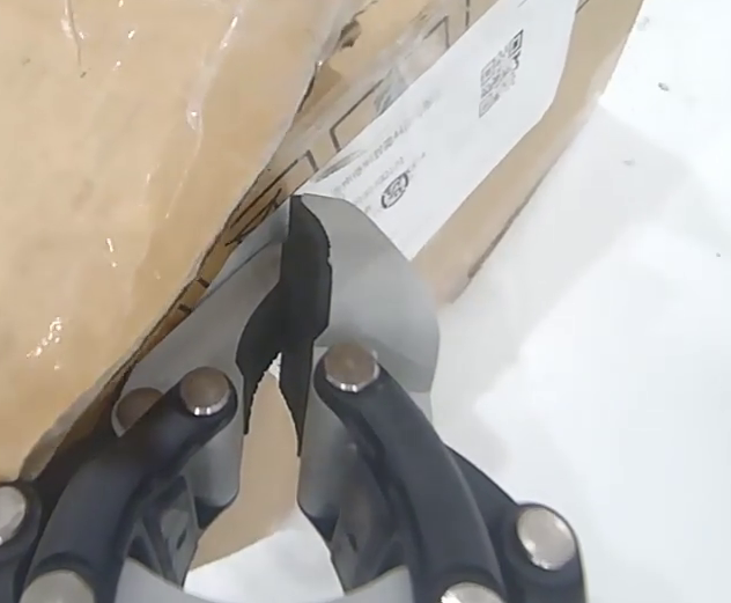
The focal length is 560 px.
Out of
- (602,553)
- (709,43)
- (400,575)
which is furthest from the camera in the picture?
(709,43)

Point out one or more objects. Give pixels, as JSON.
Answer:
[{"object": "white label", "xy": [481, 100]}]

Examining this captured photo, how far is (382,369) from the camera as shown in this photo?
8.7cm

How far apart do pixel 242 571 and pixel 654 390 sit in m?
0.18

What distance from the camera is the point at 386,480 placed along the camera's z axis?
76mm

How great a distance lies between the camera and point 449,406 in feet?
0.78

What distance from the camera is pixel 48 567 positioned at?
5.9cm

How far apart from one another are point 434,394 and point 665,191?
12.8 cm

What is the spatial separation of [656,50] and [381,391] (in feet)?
0.84

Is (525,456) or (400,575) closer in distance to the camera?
(400,575)

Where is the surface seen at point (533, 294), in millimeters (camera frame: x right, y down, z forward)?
(67, -2, 242)

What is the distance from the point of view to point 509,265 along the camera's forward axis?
0.25 m

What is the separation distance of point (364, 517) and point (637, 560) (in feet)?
0.57

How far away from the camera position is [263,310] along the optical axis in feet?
0.34

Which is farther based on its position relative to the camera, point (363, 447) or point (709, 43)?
point (709, 43)

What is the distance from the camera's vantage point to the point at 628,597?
21.2 cm

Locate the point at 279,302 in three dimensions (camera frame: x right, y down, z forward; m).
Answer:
(-0.018, 0.001, 0.106)

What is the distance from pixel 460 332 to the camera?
0.802 feet
